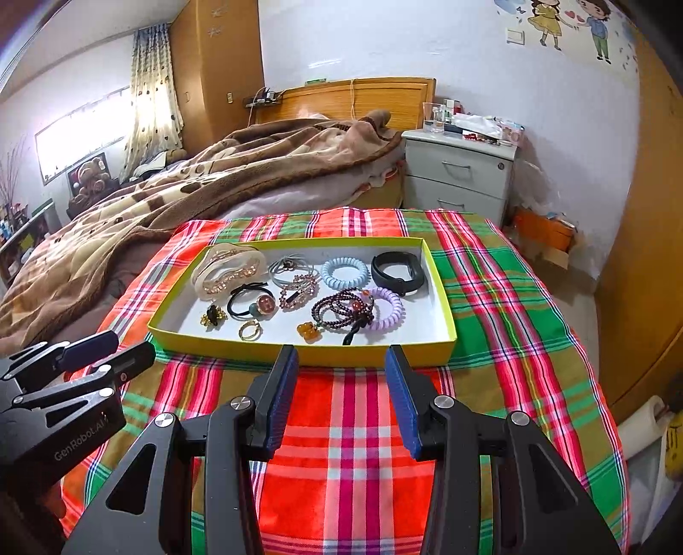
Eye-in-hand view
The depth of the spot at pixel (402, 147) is 0.886 metres.
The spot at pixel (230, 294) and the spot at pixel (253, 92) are 2.149 metres apart.
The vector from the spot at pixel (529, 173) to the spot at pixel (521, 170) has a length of 0.040 metres.
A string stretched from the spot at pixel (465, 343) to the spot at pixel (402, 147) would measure 0.899 metres.
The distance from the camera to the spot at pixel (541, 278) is 0.909 metres.
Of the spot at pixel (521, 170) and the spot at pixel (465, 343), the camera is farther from the spot at pixel (521, 170).
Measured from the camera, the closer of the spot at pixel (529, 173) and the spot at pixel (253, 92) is the spot at pixel (529, 173).
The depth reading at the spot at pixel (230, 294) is 0.282 metres.
